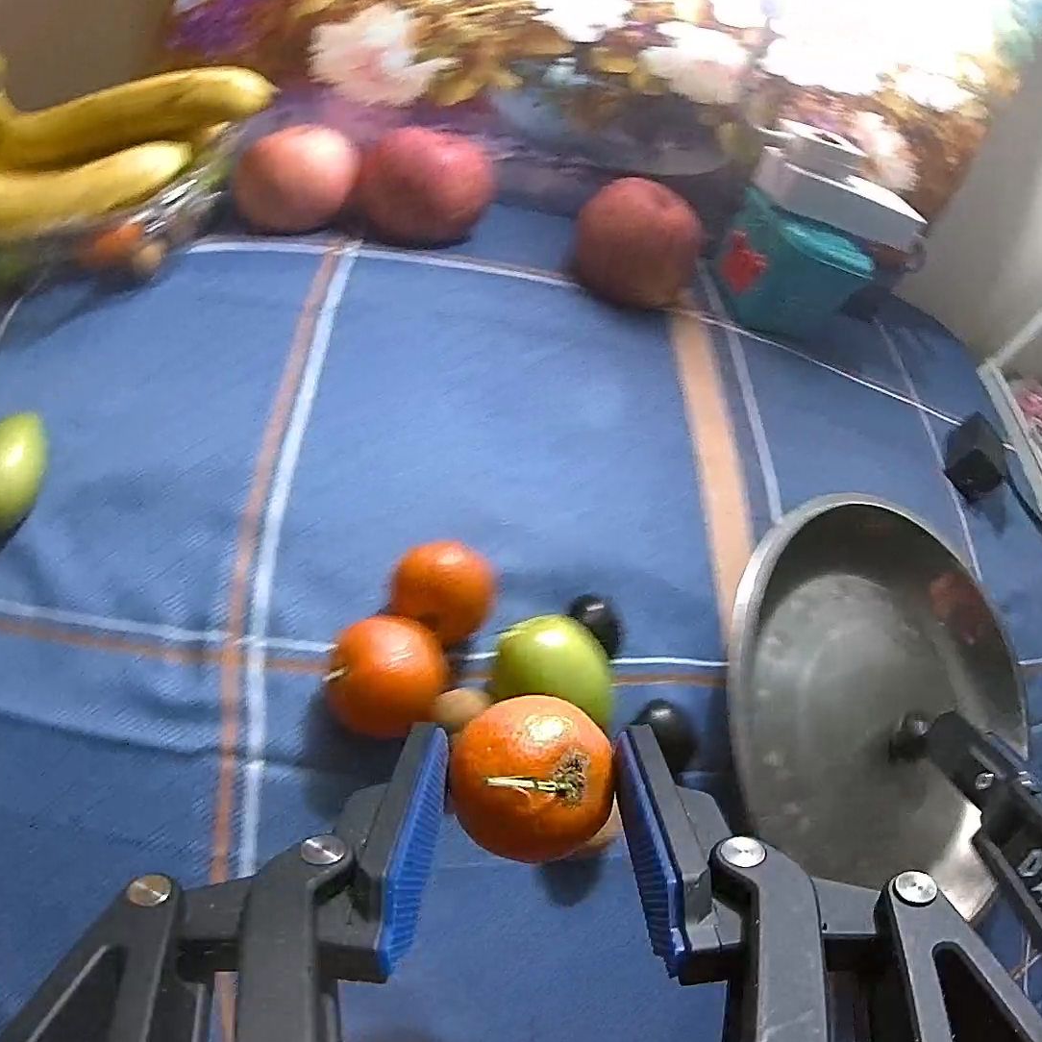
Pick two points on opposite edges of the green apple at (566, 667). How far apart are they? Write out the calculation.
True size ≈ 4.0 cm
Opposite edges: (497, 649), (611, 679)
Size in the image = √((611 - 497)² + (679 - 649)²) = 118 px
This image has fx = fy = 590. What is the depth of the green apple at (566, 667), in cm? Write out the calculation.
Distance from the camera = focal length · true size / size in the image = 590 · 4.0 / 118 = 20.0 cm
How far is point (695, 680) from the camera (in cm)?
23.9
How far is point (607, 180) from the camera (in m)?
0.33
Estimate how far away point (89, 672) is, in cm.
17.5
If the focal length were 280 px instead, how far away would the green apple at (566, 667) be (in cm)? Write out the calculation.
Distance from the camera = focal length · true size / size in the image = 280 · 4.0 / 118 = 9.5 cm
